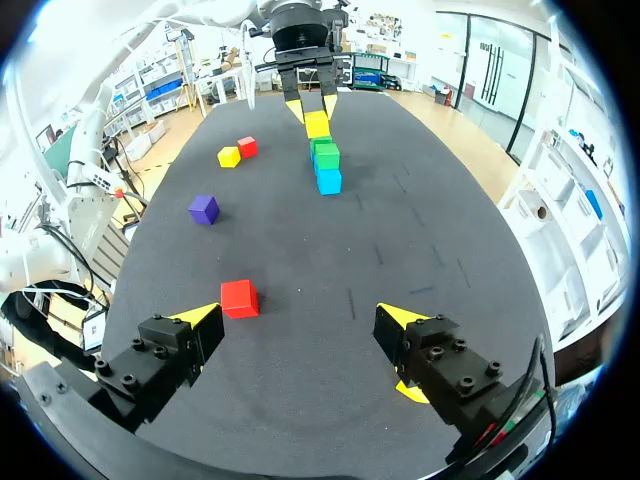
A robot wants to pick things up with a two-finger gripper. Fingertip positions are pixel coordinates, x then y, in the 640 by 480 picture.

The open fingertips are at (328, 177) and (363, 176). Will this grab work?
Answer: No

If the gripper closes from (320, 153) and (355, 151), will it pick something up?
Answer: No

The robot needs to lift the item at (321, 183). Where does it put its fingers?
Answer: [[310, 170], [344, 167]]

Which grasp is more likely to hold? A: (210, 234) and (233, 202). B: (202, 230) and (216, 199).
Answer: B

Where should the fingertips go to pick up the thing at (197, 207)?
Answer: [[200, 232], [218, 197]]

